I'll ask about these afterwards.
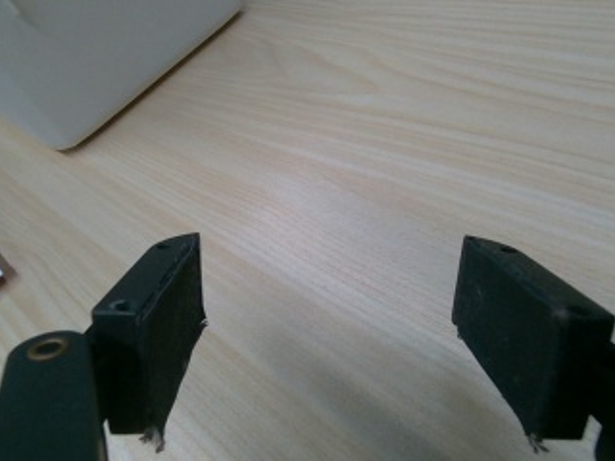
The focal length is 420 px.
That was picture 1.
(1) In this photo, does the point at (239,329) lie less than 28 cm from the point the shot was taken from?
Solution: Yes.
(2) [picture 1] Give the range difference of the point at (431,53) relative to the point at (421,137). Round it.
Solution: 3 cm.
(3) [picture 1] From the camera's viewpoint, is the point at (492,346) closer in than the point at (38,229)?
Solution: Yes.
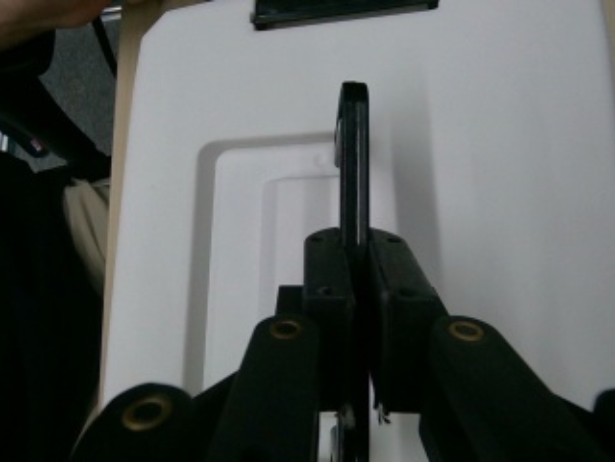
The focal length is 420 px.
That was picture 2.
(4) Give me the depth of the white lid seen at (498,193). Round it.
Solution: 12 cm.
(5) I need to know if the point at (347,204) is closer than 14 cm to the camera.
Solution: Yes.
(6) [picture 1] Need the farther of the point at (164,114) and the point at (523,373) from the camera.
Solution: The point at (164,114).
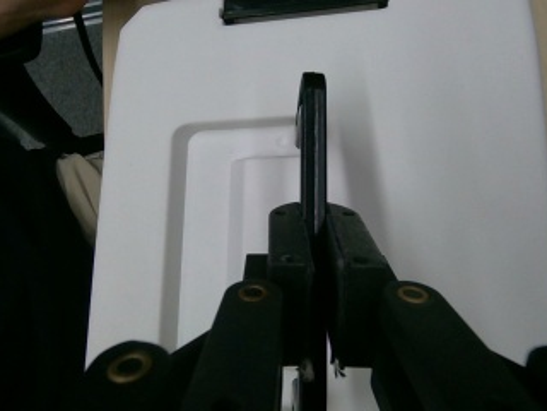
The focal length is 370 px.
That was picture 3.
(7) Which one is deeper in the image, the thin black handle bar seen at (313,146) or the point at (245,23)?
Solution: The point at (245,23).
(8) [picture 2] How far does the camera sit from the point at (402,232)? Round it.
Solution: 13 cm.
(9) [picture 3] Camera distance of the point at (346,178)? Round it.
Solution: 13 cm.
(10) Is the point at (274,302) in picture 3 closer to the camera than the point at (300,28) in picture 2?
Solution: Yes.
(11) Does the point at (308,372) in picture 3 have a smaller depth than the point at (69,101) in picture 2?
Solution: Yes.
